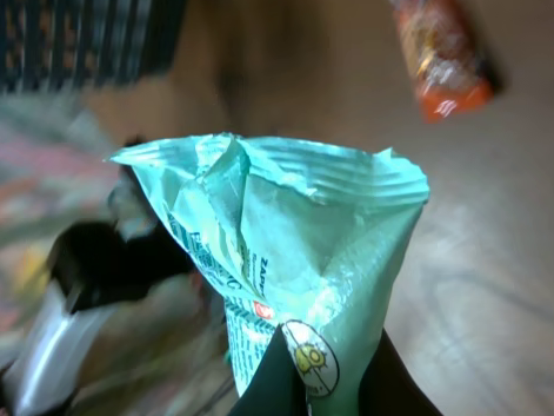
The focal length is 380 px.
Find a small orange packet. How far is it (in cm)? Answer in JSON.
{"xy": [454, 90], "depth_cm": 24.3}
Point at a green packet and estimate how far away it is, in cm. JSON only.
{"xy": [289, 213], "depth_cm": 8.2}
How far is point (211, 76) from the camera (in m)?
0.43
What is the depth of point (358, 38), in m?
0.30
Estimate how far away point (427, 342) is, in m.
0.30
